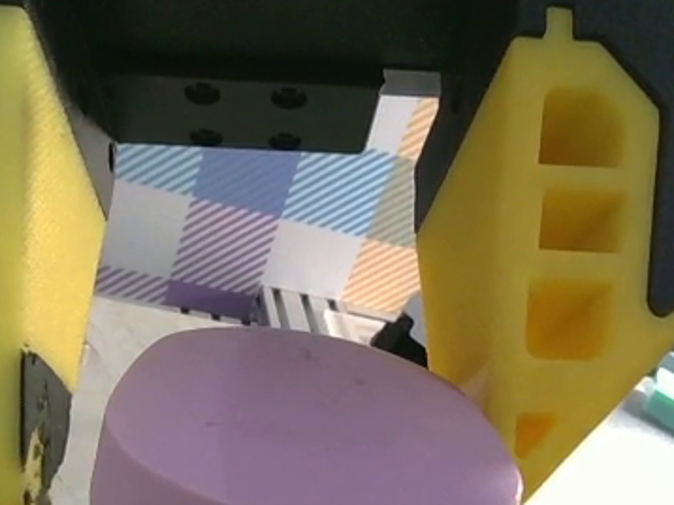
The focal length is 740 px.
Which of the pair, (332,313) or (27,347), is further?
(332,313)

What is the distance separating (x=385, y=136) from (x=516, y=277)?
62.0cm

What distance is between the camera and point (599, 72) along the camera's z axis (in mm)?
94

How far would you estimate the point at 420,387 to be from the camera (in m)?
0.081

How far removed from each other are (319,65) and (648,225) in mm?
66

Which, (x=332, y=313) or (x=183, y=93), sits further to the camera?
(x=332, y=313)

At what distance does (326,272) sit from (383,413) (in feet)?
2.223

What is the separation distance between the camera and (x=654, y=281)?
0.093 metres

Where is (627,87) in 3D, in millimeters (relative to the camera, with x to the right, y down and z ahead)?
(36, -20, 94)

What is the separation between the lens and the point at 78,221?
111 millimetres

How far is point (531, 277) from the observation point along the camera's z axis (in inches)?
3.59

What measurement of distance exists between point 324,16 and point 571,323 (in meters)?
0.062

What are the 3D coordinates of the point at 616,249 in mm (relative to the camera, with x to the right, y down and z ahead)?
(35, 0, 94)

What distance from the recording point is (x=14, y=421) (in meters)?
0.084

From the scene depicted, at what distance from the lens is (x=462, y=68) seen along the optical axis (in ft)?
0.388

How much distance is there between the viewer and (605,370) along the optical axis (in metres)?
0.092

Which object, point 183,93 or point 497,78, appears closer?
point 497,78

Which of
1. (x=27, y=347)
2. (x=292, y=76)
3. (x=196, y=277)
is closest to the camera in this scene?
(x=27, y=347)

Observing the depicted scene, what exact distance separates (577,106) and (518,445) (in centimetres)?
4.3

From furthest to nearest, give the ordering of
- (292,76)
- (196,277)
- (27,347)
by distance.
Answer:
(196,277), (292,76), (27,347)

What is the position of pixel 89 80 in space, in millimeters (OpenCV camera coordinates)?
(-41, -28, 121)

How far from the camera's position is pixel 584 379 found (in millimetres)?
92

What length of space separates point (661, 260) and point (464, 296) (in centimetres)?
2.6
